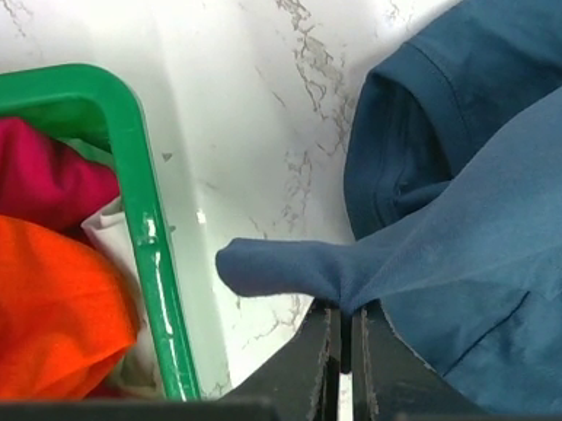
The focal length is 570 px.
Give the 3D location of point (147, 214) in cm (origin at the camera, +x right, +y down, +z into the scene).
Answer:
(-4.5, 0.2, 20.3)

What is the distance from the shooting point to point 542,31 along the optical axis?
25.7 centimetres

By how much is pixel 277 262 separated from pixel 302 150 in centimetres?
12.2

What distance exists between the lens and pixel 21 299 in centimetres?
19.4

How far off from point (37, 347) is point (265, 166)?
0.120 meters

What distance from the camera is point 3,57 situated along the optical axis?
25.6cm

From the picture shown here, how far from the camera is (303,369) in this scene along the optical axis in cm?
9.2

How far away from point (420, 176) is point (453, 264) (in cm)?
11.1

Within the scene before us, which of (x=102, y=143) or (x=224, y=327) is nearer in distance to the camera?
(x=102, y=143)

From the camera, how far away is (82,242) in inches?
8.98

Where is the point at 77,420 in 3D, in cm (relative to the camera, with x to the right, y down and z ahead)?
(-1.2, 1.2, 3.5)

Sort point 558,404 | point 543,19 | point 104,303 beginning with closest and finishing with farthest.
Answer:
1. point 104,303
2. point 558,404
3. point 543,19

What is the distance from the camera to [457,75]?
0.255 m

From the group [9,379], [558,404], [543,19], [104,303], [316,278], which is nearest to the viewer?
[316,278]

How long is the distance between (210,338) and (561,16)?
224 millimetres

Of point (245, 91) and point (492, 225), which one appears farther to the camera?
point (245, 91)

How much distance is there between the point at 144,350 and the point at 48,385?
0.052 meters

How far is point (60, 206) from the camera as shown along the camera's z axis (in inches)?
8.64

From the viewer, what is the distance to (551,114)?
19.2 centimetres

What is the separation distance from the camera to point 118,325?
209mm

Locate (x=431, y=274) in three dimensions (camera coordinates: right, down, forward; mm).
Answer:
(39, 17, 143)

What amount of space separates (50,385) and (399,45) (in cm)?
20.0

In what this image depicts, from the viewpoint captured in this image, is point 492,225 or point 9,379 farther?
point 9,379
